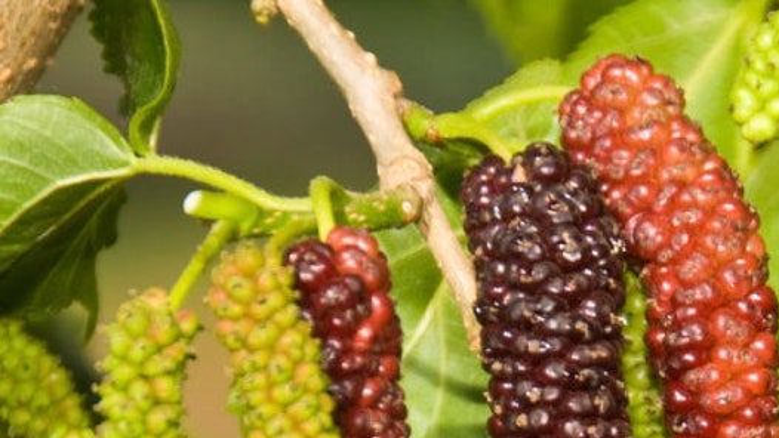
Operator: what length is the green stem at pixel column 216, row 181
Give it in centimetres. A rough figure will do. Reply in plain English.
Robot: I'd put the green stem at pixel column 216, row 181 at 2cm.
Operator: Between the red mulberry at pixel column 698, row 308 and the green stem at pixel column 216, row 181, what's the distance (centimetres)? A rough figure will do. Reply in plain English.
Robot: 6cm
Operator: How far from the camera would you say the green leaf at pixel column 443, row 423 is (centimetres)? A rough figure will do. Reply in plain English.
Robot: It's roughly 42cm from the lens.
